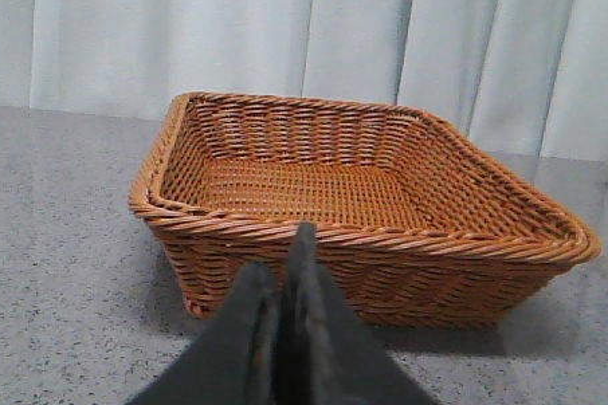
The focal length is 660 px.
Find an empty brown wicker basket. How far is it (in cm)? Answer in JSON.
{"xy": [356, 234], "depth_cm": 30.6}
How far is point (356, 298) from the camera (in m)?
0.337
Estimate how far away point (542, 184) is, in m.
0.692
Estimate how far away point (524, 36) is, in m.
0.787
